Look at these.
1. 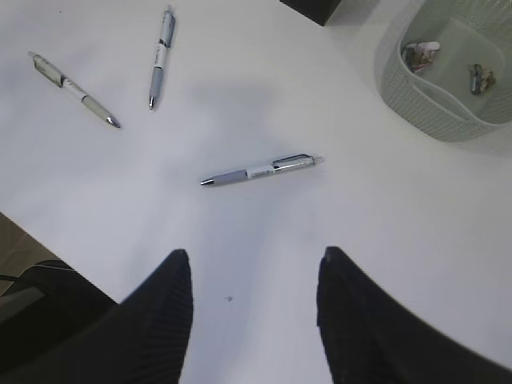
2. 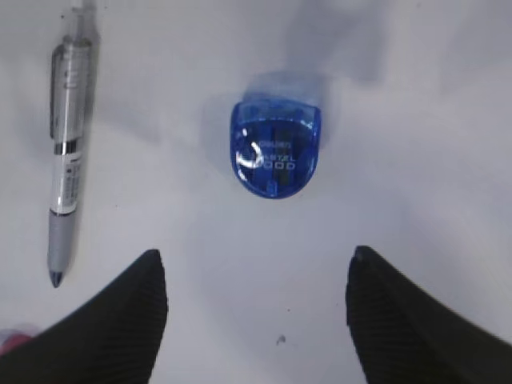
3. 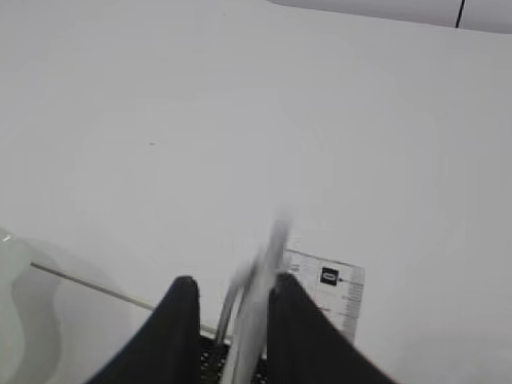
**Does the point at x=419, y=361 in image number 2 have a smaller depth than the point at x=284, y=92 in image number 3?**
Yes.

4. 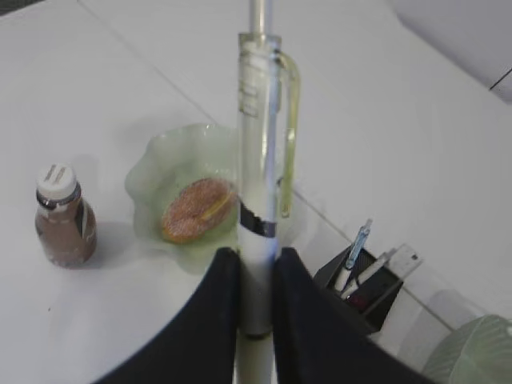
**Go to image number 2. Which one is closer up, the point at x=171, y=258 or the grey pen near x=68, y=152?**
The grey pen near x=68, y=152.

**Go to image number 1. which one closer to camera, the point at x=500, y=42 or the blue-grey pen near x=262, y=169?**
The blue-grey pen near x=262, y=169.

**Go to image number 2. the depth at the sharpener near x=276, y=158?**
About 6.1 in.

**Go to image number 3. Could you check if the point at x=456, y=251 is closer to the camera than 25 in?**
Yes.

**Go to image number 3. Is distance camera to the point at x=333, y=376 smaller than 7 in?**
Yes.

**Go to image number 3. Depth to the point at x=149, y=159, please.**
About 17.3 in.

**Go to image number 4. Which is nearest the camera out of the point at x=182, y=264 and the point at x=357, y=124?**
The point at x=182, y=264.

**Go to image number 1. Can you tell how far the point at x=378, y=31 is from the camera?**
About 21.2 in.

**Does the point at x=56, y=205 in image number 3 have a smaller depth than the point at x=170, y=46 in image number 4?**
Yes.

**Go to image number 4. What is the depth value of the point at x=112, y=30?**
About 26.7 in.

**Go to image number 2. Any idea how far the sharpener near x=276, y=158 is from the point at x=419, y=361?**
About 3.7 in.

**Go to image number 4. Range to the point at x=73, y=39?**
About 25.5 in.

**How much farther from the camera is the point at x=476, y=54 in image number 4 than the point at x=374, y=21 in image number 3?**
7.8 in.

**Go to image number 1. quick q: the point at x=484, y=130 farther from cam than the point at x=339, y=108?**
No.

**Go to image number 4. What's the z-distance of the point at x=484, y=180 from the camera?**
About 28.3 in.

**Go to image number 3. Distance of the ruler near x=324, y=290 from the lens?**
About 6.2 in.

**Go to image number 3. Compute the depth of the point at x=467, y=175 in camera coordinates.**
About 16.6 in.

